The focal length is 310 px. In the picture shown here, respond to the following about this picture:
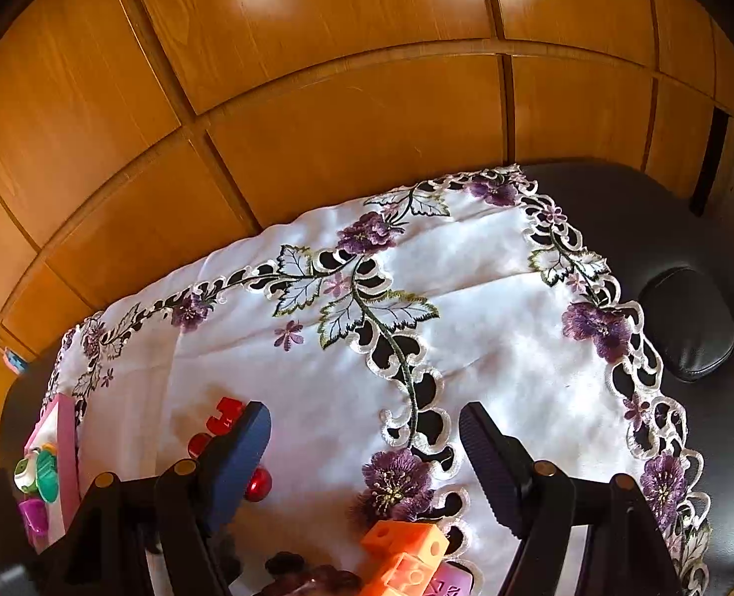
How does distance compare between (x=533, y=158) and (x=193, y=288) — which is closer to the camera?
(x=193, y=288)

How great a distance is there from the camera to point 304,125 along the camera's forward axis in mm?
316

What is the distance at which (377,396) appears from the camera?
0.644 ft

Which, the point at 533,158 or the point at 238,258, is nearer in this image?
the point at 238,258

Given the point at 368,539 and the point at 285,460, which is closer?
the point at 368,539

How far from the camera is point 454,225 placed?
0.913ft

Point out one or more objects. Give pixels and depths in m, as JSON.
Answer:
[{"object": "bench", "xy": [611, 220], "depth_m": 0.245}]

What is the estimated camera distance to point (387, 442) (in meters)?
0.175

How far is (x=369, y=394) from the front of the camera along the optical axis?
0.199 metres

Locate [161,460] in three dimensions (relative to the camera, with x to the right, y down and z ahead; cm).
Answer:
(-17.7, 13.5, 19.1)

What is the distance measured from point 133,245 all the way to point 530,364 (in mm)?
515

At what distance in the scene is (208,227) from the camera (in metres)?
0.384

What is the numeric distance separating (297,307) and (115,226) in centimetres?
33.8

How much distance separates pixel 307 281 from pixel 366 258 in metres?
0.058

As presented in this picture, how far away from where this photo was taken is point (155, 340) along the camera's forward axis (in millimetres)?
284

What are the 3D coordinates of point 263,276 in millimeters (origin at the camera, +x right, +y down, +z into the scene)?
(-105, -22, 298)

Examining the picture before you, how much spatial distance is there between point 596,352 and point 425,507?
6.18 inches

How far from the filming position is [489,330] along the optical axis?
0.676 ft
